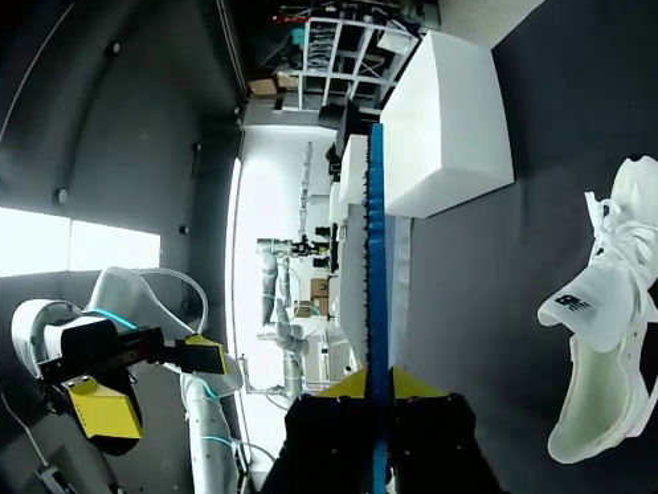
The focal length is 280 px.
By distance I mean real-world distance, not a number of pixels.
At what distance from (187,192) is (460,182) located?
4.937 meters

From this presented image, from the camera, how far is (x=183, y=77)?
3269 millimetres

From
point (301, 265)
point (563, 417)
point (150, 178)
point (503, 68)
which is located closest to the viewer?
point (563, 417)

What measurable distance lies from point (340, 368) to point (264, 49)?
4.582 meters

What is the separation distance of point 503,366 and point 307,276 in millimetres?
4132

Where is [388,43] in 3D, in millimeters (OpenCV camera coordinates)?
(570, -2463, 2629)

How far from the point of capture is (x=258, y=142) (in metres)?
4.692

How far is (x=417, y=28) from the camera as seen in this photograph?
89.67 inches

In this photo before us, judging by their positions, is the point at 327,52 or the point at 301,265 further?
the point at 301,265

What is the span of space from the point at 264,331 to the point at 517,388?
4.405 feet

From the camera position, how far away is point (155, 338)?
208 millimetres

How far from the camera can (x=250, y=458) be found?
14.193 ft

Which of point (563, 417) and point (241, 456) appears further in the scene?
point (241, 456)

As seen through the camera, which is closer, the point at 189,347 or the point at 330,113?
the point at 189,347

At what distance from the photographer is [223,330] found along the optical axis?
14.933ft

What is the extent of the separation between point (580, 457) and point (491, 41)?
2.261 metres

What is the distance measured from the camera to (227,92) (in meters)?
3.993

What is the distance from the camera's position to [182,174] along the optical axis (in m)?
4.126

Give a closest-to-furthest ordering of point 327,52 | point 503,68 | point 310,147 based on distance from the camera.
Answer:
point 503,68
point 327,52
point 310,147

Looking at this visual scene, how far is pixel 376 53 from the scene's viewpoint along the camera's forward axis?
11.119 ft

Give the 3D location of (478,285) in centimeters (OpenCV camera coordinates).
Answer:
(27.9, 7.1, 46.5)

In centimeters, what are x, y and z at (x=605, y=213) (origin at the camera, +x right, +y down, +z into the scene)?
(25.1, -3.8, 16.0)

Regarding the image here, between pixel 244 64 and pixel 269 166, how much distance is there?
193.0 centimetres
